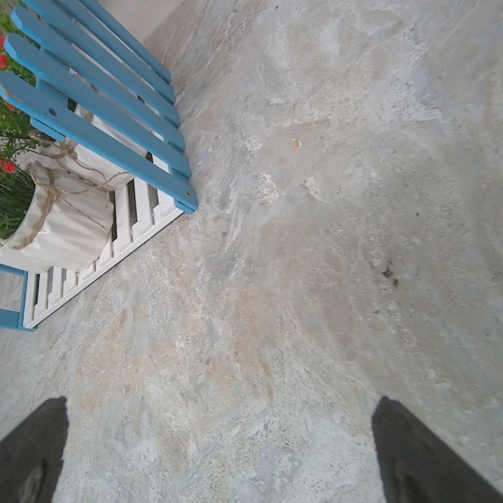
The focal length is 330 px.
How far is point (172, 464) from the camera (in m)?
0.24
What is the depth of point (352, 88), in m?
0.25
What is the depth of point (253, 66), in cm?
32.5
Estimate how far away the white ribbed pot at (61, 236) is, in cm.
31.0
